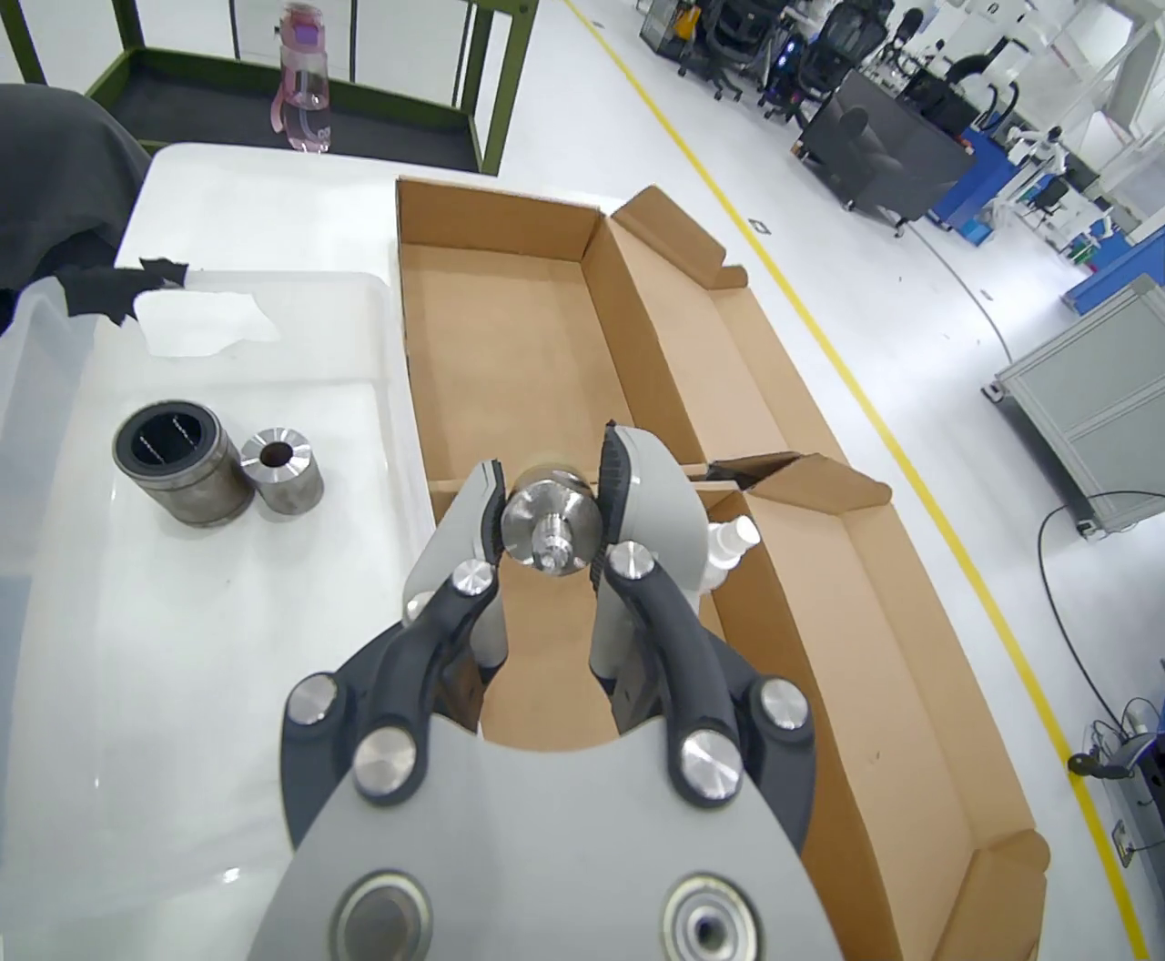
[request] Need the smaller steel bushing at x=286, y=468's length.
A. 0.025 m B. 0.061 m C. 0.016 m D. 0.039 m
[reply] B
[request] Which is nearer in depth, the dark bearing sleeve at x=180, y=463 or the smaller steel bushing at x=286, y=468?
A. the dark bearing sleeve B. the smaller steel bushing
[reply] A
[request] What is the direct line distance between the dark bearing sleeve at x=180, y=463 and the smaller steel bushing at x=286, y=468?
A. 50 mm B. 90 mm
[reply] A
